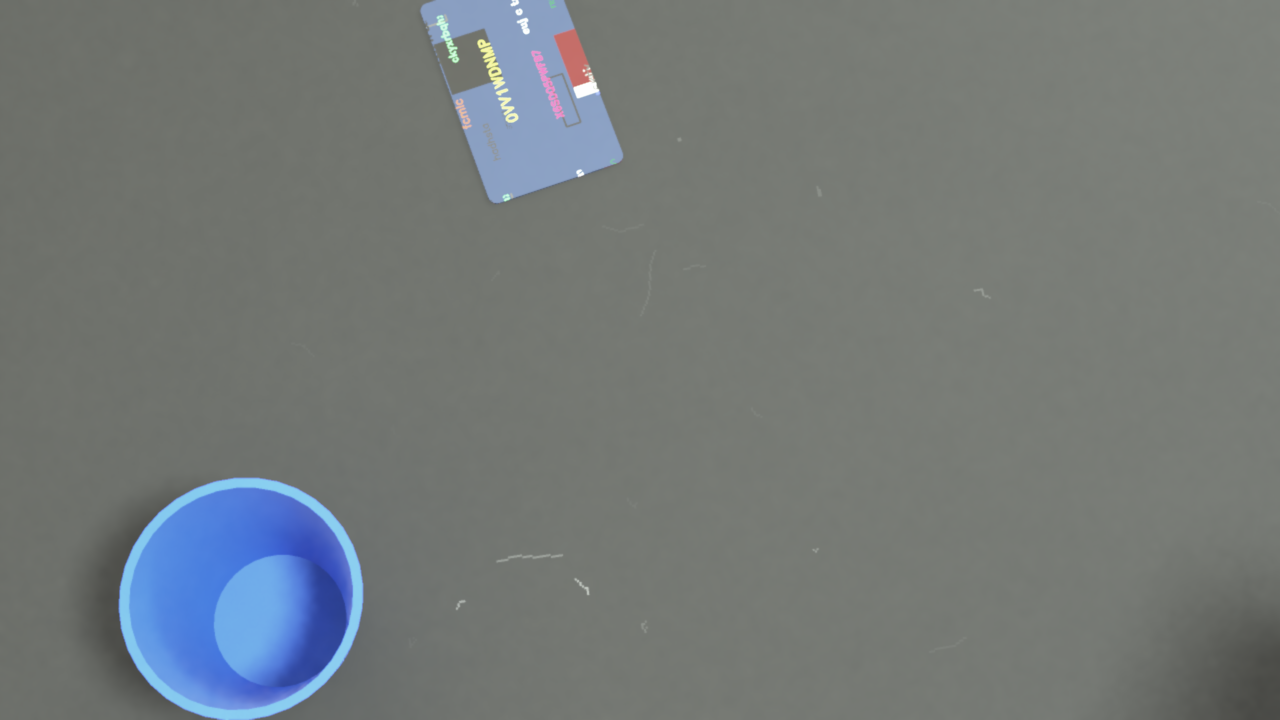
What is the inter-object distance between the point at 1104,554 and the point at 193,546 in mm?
324

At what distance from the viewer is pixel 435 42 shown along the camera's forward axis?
2.286ft

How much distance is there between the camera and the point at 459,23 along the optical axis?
69.9 cm

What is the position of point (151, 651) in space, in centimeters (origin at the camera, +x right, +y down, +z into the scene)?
(-15.3, 9.1, 56.7)

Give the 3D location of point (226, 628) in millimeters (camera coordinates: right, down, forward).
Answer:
(-146, 95, 639)

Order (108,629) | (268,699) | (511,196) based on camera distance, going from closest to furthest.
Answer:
(268,699) < (108,629) < (511,196)

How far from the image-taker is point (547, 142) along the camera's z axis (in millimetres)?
689

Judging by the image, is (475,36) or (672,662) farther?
(475,36)

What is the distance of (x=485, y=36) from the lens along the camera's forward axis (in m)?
0.698

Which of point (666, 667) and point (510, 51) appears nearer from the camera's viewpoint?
point (666, 667)

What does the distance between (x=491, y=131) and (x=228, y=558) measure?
0.189 m

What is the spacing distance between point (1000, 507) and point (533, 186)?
211 millimetres

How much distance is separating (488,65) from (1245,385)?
312mm

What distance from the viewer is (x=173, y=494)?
0.653m

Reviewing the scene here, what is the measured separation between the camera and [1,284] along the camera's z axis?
2.193ft

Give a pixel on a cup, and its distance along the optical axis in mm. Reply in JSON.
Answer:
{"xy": [241, 599], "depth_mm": 642}

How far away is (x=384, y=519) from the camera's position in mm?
654

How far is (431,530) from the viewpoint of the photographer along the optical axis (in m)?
0.654
